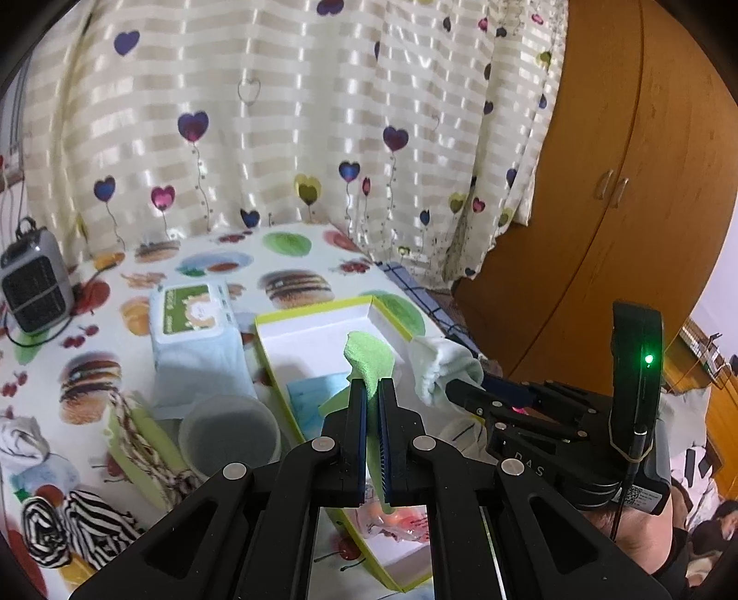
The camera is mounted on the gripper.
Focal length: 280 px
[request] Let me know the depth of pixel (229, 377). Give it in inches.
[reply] 8.0 inches
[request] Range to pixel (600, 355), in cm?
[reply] 66.4 centimetres
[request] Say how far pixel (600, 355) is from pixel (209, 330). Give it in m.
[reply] 0.978 metres
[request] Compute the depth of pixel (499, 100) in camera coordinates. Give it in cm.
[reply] 58.0 centimetres
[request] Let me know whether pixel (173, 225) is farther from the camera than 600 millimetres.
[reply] no
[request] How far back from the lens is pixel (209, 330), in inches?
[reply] 8.1 inches
